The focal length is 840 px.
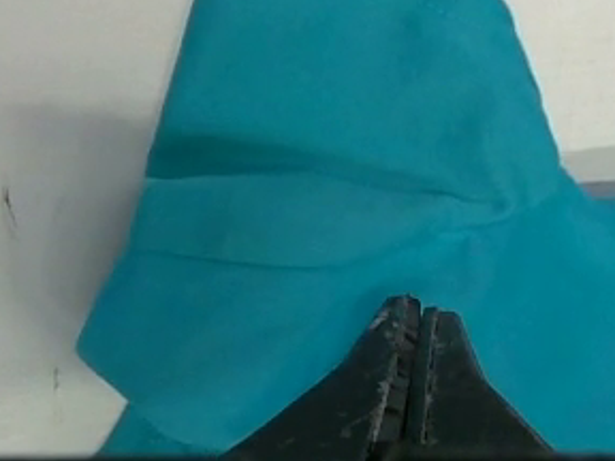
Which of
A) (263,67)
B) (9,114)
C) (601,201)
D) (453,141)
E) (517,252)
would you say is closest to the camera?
(9,114)

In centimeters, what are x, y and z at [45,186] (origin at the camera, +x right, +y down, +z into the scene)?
(-7.0, -1.2, 24.5)

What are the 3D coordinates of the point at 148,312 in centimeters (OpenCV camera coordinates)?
(-4.5, 2.4, 25.5)

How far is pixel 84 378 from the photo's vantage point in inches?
10.32

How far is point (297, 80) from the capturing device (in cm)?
26.3

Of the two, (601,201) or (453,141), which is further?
(601,201)

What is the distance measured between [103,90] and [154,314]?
0.07m

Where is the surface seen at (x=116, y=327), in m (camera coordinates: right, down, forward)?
(-0.054, 0.028, 0.256)

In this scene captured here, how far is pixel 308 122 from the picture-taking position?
0.870 feet

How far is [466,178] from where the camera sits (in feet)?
0.93

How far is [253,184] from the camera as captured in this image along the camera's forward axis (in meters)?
0.26

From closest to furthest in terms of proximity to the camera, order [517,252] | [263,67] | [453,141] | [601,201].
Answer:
[263,67] → [453,141] → [517,252] → [601,201]

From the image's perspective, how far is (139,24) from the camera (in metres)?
0.25

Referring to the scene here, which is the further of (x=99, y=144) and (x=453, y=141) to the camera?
(x=453, y=141)

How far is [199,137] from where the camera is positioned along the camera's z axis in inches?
10.13

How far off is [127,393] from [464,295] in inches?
4.62

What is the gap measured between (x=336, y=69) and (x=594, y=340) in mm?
166

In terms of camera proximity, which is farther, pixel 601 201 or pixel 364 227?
pixel 601 201

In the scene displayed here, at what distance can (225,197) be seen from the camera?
25.6 centimetres

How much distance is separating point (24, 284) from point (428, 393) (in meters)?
0.18

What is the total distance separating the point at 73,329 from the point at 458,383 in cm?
17.8

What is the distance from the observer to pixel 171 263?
0.838ft
